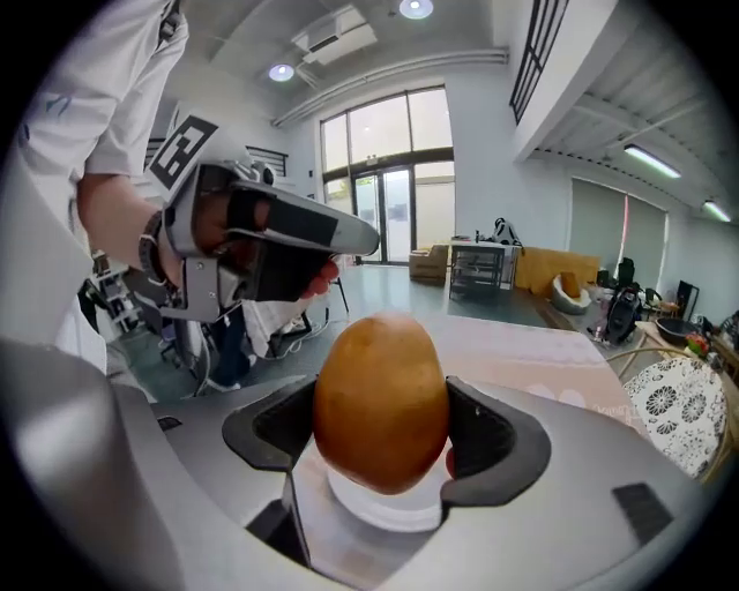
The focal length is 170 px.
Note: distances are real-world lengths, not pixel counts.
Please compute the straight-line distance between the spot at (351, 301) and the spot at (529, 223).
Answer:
3.48 m
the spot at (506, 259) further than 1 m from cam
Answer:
yes
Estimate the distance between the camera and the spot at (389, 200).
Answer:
3.76 m
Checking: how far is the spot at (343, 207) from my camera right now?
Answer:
4.24 m
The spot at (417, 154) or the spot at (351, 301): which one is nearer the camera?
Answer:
the spot at (351, 301)
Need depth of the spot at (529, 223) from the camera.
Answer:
2.49 m
